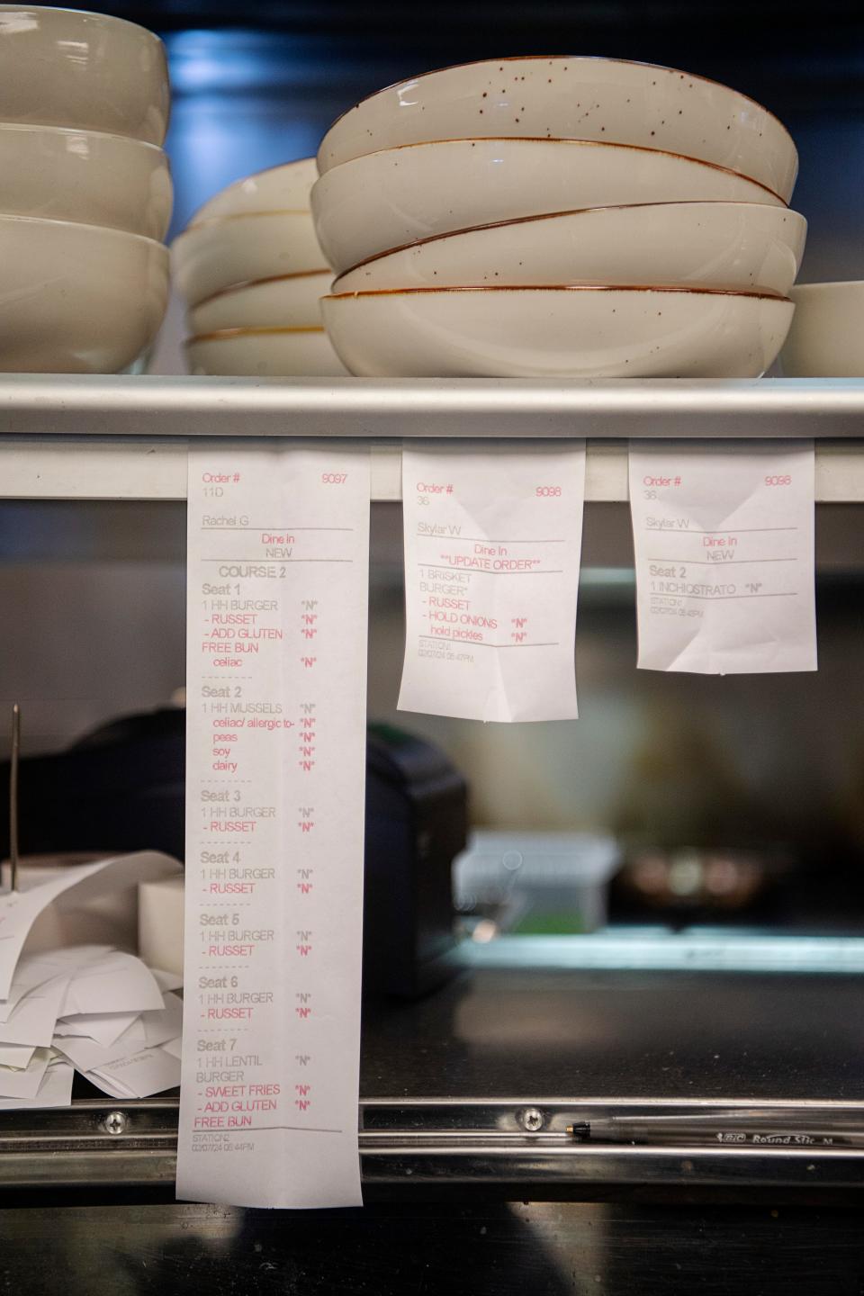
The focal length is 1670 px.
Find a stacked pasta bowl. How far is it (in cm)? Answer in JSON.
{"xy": [557, 224], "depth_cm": 70.7}
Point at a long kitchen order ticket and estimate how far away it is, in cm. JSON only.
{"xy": [276, 824], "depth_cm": 73.7}
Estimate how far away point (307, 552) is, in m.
0.736
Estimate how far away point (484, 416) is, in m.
0.709
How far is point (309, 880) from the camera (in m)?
0.737
